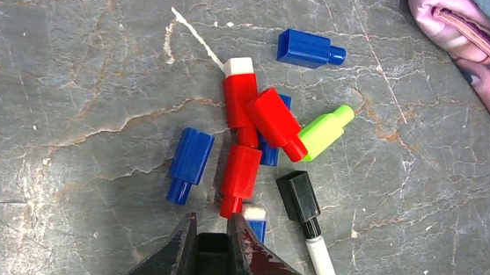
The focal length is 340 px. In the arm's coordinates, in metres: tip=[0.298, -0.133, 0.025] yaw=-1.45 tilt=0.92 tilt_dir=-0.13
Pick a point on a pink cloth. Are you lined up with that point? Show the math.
Pink cloth: at (451, 19)
Where the gripper would land, going straight down: (205, 217)
Gap right in the image: about 0.134 m
Gap up in the image: about 0.105 m
Image right, in the arm's axes = (cos(yaw), sin(yaw)) = (cos(-1.45), sin(-1.45)) = (0.121, -0.993)
Image up, in the arm's axes = (-sin(yaw), cos(yaw)) = (0.993, 0.121)
Move = gap right * image right + gap up * image up = 0.134 * (0.121, -0.993) + 0.105 * (0.993, 0.121) = (0.120, -0.120) m
Goal = tip + move = (0.298, -0.133) + (0.120, -0.120) = (0.418, -0.253) m
Length of the move = sqrt(0.120^2 + (-0.120)^2) = 0.170 m
Lined up (within 0.02 m)? 0.170 >= 0.02, so no
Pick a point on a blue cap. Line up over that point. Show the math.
Blue cap: at (194, 144)
Where the gripper would land, going straight down: (205, 217)
Gap right in the image: about -0.008 m
Gap up in the image: about 0.033 m
Image right, in the arm's axes = (cos(yaw), sin(yaw)) = (cos(-1.45), sin(-1.45)) = (0.121, -0.993)
Image up, in the arm's axes = (-sin(yaw), cos(yaw)) = (0.993, 0.121)
Move = gap right * image right + gap up * image up = -0.008 * (0.121, -0.993) + 0.033 * (0.993, 0.121) = (0.032, 0.012) m
Goal = tip + move = (0.298, -0.133) + (0.032, 0.012) = (0.330, -0.121) m
Length of the move = sqrt(0.032^2 + 0.012^2) = 0.034 m
Lined up before the move (within 0.02 m)? 0.034 >= 0.02, so no
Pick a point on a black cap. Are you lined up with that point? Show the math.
Black cap: at (295, 185)
Where the gripper would land, going straight down: (205, 217)
Gap right in the image: about 0.041 m
Gap up in the image: about 0.015 m
Image right, in the arm's axes = (cos(yaw), sin(yaw)) = (cos(-1.45), sin(-1.45)) = (0.121, -0.993)
Image up, in the arm's axes = (-sin(yaw), cos(yaw)) = (0.993, 0.121)
Move = gap right * image right + gap up * image up = 0.041 * (0.121, -0.993) + 0.015 * (0.993, 0.121) = (0.020, -0.039) m
Goal = tip + move = (0.298, -0.133) + (0.020, -0.039) = (0.318, -0.172) m
Length of the move = sqrt(0.020^2 + (-0.039)^2) = 0.044 m
Lined up (within 0.02 m)? 0.044 >= 0.02, so no
